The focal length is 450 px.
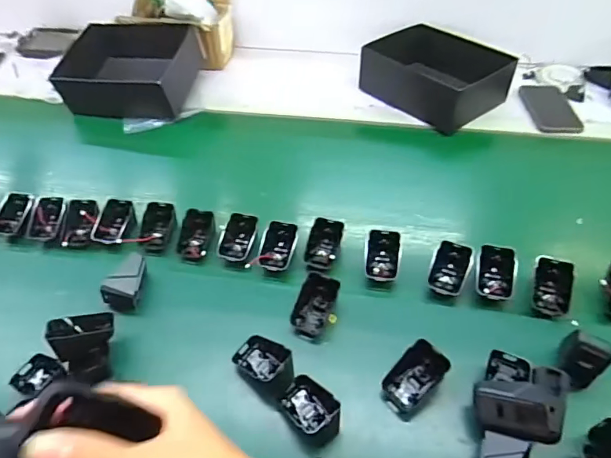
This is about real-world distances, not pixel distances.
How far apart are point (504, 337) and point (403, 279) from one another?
151mm

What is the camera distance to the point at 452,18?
1.345 m

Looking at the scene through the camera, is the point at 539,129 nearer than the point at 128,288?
No

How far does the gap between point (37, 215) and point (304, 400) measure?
482 mm

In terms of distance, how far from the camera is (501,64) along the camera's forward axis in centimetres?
83.0

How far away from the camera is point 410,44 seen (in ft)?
3.062

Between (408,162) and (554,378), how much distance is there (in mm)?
727

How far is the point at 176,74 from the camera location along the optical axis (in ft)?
2.823

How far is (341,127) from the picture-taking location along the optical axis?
1080mm

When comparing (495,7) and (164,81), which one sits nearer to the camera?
(164,81)

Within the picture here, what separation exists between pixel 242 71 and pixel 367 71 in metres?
0.295

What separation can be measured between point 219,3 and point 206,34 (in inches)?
4.00

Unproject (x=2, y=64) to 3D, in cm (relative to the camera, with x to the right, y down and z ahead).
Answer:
(-72.4, -39.2, 108.5)

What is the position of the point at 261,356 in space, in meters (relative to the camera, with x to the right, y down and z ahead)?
(-0.050, 0.146, 0.520)

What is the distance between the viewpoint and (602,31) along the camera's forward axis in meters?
1.043

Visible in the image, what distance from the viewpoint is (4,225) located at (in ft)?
2.235

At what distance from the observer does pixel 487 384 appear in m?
0.447

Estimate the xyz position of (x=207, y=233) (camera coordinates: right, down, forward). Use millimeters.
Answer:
(-140, 6, 647)

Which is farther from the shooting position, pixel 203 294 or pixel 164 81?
pixel 164 81

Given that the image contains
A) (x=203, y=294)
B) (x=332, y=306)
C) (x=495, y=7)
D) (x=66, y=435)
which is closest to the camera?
(x=66, y=435)

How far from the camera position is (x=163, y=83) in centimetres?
82.5

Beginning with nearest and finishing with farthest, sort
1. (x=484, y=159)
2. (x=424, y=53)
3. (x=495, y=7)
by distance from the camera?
(x=424, y=53)
(x=484, y=159)
(x=495, y=7)

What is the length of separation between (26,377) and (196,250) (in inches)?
9.62
